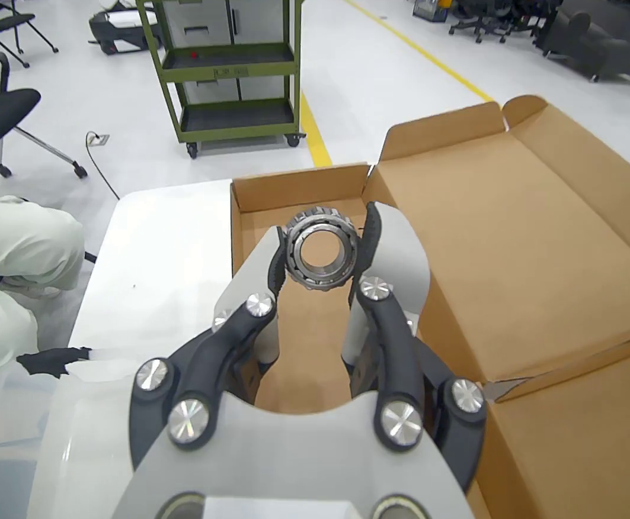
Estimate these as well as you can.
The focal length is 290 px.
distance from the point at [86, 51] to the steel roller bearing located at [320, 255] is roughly 3562 millimeters
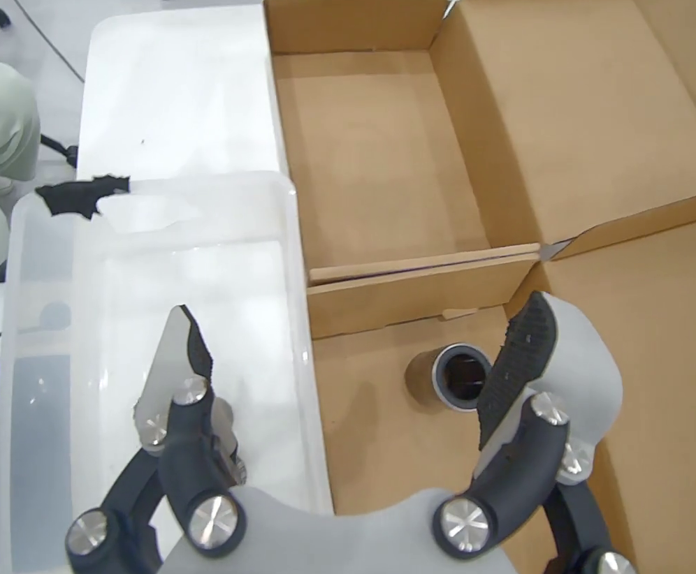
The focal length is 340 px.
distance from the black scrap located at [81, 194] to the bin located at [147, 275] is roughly 99 millimeters
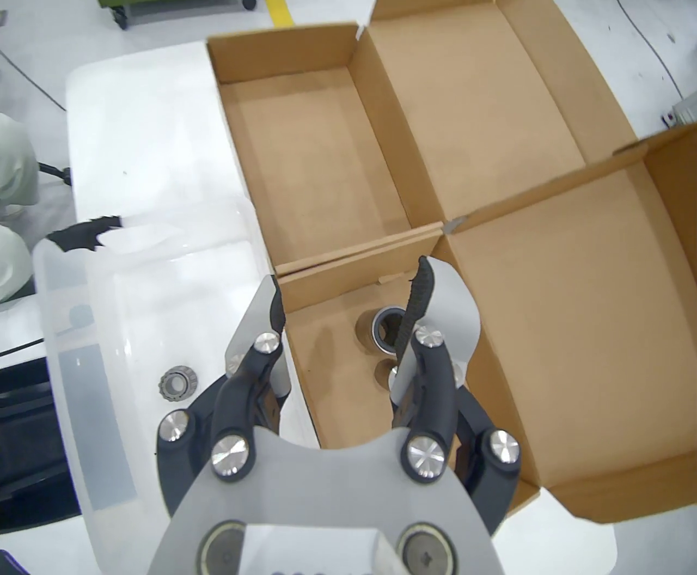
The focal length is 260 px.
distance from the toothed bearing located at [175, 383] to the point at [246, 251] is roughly 172 millimeters
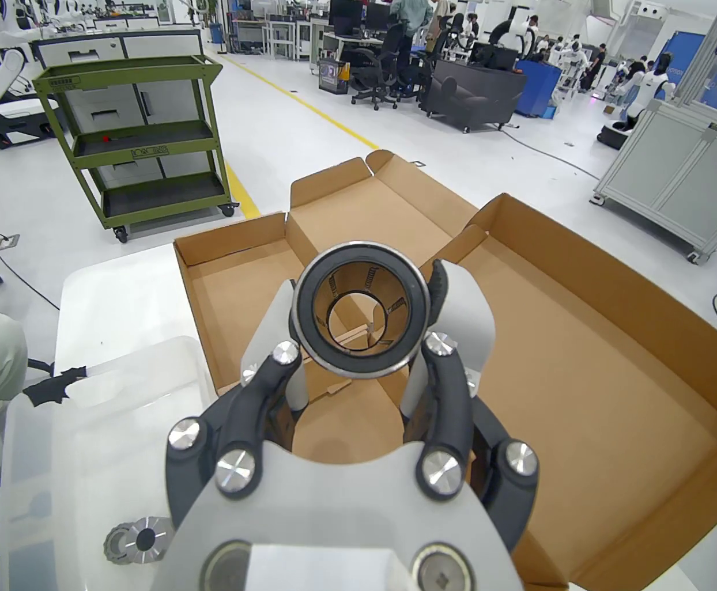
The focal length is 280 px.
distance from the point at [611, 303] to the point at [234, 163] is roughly 2300 millimeters
